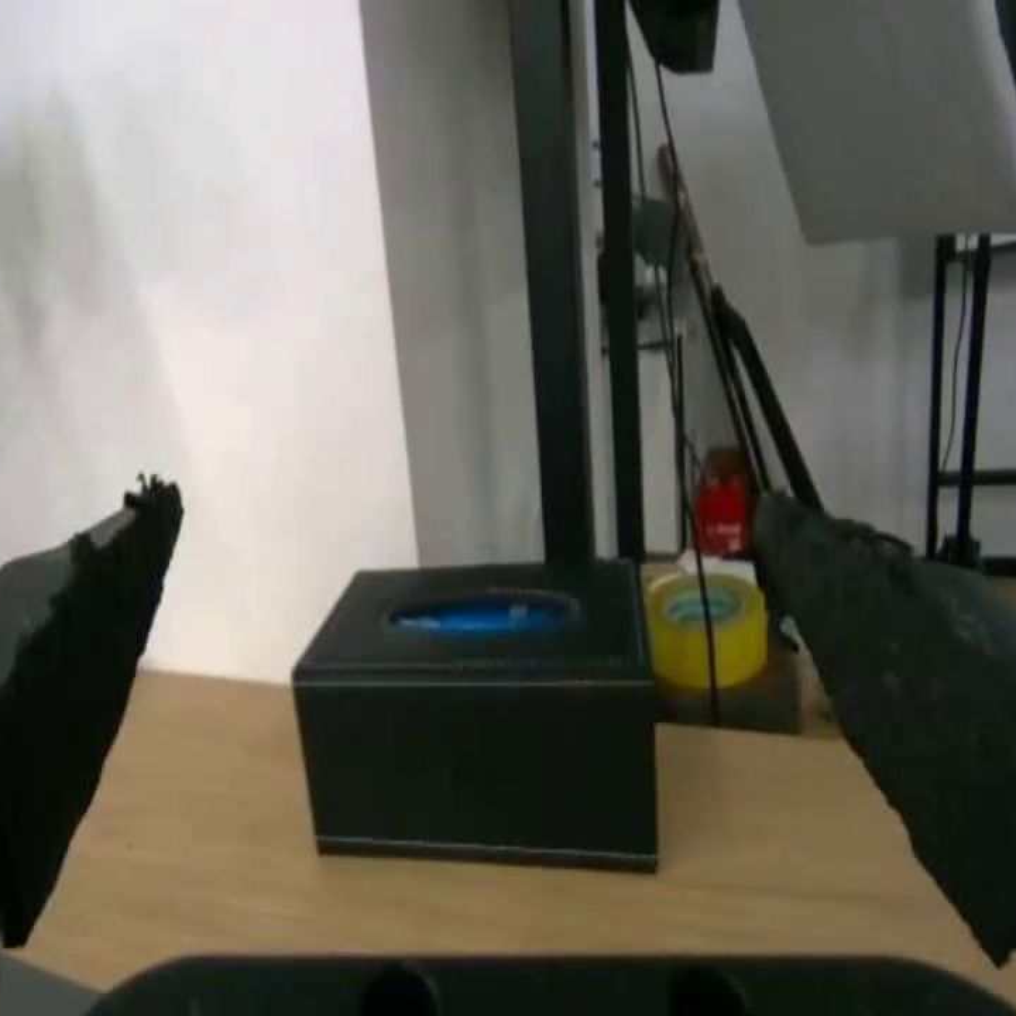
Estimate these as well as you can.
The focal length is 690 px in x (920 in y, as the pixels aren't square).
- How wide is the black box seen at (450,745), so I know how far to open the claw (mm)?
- 197 mm.
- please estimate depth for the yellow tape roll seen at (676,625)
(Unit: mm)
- 730 mm.
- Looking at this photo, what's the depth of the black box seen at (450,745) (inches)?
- 15.1 in.
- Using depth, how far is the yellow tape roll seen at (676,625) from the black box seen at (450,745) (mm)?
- 435 mm.
